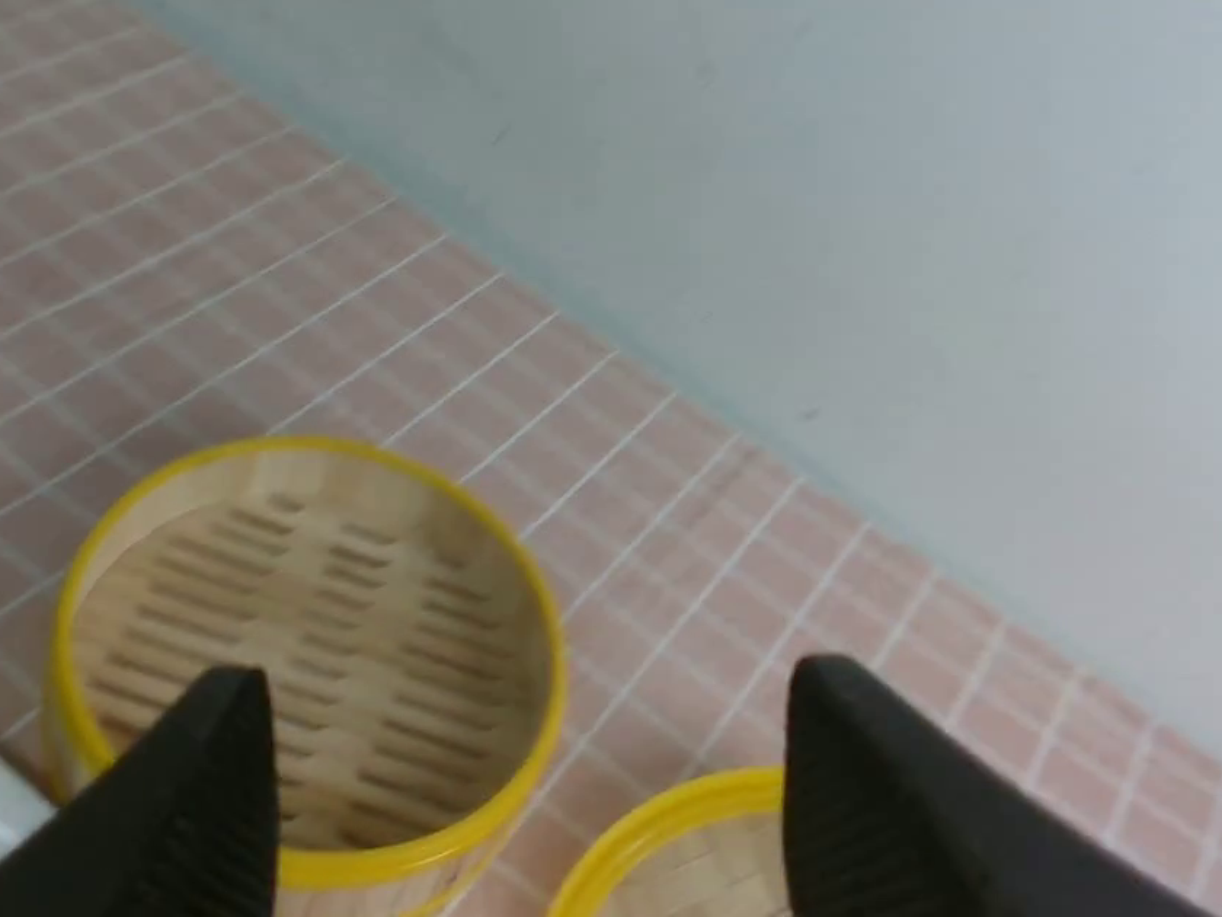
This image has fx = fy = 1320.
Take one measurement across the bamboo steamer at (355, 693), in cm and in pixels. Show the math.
Real size ≈ 22.3 cm
Edge pixels: (84, 544), (532, 790)
Apparent size = sqrt((532 - 84)^2 + (790 - 544)^2) = 511 px
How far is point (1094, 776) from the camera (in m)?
0.714
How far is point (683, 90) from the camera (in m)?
0.765
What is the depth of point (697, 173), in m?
0.785
